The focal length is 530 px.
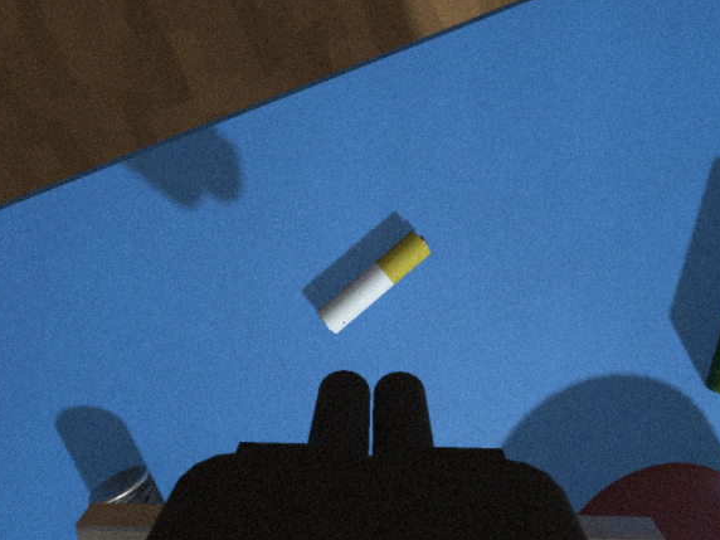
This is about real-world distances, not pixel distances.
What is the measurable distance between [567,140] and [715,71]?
0.064m

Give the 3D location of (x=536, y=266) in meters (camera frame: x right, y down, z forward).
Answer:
(0.067, -0.001, 0.201)

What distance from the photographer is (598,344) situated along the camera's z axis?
21.0cm

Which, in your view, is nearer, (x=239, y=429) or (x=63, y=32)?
(x=239, y=429)

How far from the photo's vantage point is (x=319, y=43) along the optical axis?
0.842m

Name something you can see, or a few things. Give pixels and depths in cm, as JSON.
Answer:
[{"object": "battery", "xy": [374, 282], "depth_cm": 18.2}]

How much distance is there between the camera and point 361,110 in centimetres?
18.4

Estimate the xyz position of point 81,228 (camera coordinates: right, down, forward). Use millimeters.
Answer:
(-91, -14, 177)

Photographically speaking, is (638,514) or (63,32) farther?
(63,32)

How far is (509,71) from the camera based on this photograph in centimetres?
19.0

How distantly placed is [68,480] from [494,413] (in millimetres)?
156

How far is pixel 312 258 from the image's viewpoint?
0.189 m

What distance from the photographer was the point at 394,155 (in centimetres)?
18.8

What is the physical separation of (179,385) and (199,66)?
0.746 meters

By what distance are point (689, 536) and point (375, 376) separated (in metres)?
0.121

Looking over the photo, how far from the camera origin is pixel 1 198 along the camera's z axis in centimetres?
80.7

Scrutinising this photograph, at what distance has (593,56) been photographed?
0.635 ft
